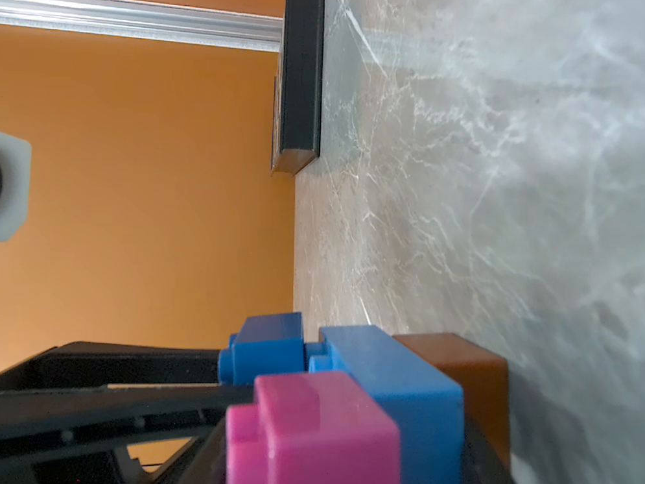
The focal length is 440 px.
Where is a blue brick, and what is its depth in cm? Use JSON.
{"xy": [264, 350], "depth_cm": 12.6}
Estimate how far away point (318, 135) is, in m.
0.429
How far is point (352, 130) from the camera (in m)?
0.286
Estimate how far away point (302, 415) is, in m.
0.070
